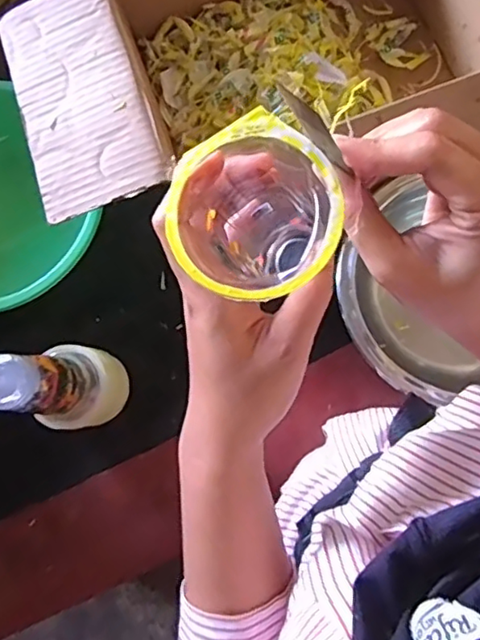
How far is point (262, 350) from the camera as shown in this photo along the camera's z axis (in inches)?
9.96

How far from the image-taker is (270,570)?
304mm

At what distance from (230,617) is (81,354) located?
306 millimetres

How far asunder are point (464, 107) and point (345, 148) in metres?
0.36

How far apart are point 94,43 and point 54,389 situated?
1.046 feet

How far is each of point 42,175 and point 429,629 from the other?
47.3 centimetres

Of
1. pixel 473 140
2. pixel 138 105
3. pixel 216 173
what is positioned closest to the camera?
pixel 473 140

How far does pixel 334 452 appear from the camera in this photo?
0.44 meters

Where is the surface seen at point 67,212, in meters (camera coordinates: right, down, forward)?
(-0.155, -0.100, 0.526)

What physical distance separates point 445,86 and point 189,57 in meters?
0.28

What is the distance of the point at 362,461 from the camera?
412 mm

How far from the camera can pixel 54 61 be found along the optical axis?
541 millimetres

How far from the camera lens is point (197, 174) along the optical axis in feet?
0.81

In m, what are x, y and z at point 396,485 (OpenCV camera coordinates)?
(0.088, 0.090, 0.345)

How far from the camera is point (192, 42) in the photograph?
0.61 m

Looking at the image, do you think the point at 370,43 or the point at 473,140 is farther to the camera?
the point at 370,43

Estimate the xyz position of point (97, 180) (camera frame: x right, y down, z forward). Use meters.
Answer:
(-0.127, -0.128, 0.520)

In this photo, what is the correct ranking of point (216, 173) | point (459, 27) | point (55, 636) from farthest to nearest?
point (55, 636) > point (459, 27) > point (216, 173)

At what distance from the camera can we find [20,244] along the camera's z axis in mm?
600

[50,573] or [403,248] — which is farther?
[50,573]

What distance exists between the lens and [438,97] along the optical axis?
49.4 centimetres

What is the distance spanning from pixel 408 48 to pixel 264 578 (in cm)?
57.4

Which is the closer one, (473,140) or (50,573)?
(473,140)
